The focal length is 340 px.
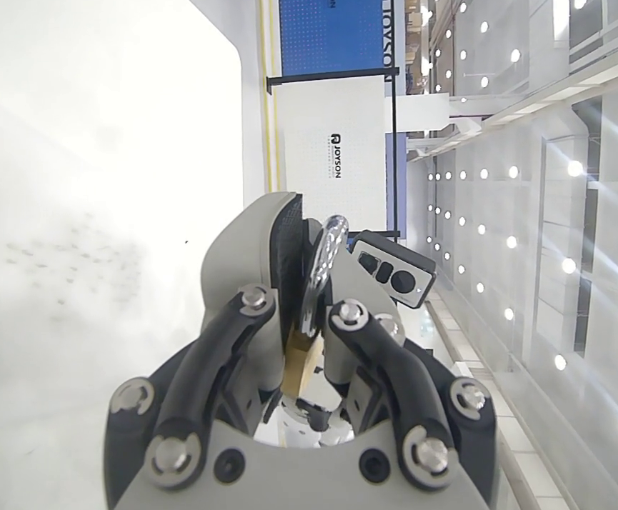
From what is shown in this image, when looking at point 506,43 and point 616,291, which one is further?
point 506,43

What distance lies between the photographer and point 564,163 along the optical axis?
15.220 feet

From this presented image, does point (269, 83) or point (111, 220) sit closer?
point (111, 220)

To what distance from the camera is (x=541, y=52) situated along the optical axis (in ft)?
14.239

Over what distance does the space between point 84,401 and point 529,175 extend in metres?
6.332

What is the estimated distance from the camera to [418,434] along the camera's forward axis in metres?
0.068

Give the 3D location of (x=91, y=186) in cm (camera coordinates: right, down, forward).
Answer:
(-18.6, -5.8, 28.5)

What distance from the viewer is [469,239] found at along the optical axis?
6871 mm

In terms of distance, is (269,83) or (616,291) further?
(616,291)

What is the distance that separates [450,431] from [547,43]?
5957mm

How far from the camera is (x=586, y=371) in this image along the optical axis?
15.415ft

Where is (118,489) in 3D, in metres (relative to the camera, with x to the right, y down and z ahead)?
(-0.037, 0.045, 0.067)

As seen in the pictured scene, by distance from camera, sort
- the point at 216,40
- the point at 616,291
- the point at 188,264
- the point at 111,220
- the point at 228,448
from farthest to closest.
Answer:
1. the point at 616,291
2. the point at 216,40
3. the point at 188,264
4. the point at 111,220
5. the point at 228,448

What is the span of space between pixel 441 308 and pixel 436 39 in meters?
5.371

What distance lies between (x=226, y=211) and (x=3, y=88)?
0.386 m

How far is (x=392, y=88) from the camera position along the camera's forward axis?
2813 millimetres

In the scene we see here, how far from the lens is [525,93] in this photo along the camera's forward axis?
15.884 ft

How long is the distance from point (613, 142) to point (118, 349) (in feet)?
18.133

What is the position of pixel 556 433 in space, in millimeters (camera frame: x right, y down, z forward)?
(3817, 2763, 5241)

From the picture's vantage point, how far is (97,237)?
29.7 centimetres

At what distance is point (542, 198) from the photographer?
507.8cm

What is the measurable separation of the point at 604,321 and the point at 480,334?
251.8 cm

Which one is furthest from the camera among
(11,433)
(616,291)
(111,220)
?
(616,291)
